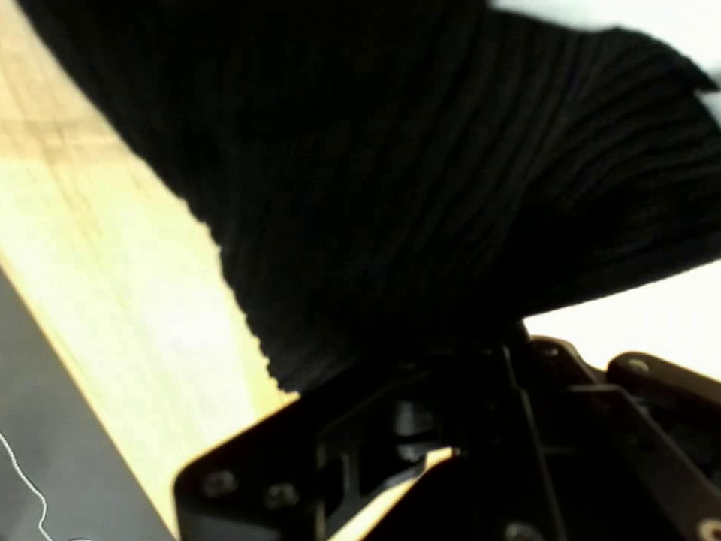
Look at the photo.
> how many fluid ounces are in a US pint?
There are 16 US fluid ounces in a US pint.
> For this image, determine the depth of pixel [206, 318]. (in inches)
8.2
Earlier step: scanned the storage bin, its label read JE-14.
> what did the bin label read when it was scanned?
The bin label read JE-14.
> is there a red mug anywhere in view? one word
No
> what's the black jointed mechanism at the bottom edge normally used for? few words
Grasping and holding objects
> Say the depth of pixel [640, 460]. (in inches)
3.2
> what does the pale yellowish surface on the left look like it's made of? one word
Wood
